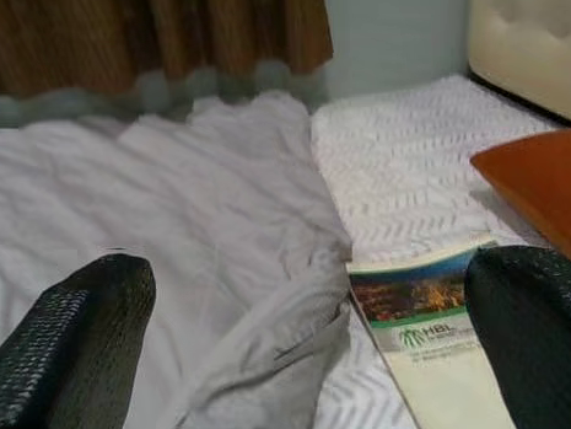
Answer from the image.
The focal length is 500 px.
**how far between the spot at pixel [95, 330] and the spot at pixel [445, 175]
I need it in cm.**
About 78.1 cm apart.

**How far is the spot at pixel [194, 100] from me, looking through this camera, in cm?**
107.0 cm from the camera.

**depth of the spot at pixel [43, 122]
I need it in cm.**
Around 104.0 cm.

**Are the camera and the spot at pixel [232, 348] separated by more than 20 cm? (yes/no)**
Yes

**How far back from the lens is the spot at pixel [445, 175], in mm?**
Maybe 795 mm.

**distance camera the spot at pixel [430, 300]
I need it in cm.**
It's 55.1 cm away.

